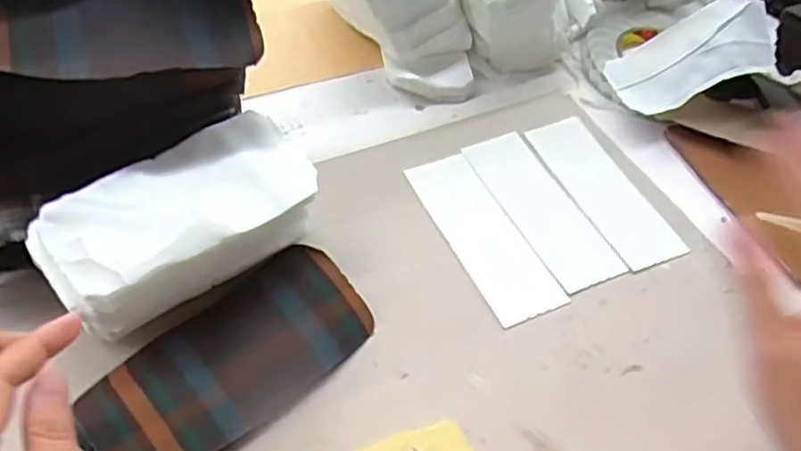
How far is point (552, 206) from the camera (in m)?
0.472
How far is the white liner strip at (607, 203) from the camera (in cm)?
48.9
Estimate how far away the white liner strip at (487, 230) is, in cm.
45.7
